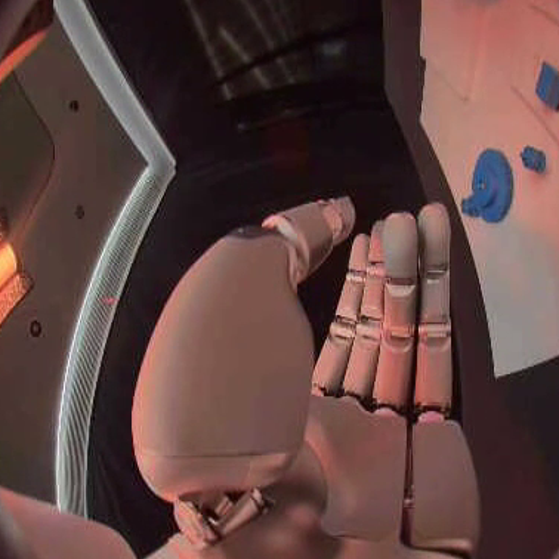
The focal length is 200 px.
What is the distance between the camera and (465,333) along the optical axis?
0.19 metres

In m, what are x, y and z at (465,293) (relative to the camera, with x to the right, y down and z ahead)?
(0.247, 0.016, 0.196)

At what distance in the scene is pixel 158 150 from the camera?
1322mm

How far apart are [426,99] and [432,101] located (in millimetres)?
25

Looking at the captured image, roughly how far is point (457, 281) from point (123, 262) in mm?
1555

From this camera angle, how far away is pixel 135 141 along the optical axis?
116.3 centimetres

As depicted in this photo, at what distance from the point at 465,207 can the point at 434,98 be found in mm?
163

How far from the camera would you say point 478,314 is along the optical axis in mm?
163

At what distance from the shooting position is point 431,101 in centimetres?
20.5

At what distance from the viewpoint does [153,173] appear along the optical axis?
1.29 m

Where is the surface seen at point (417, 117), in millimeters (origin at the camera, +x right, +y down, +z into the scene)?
(255, -249, 274)

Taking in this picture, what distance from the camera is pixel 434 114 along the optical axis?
0.21m

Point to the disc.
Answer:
(491, 188)

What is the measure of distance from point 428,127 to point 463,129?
12.6 centimetres

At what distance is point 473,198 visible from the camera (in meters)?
0.13
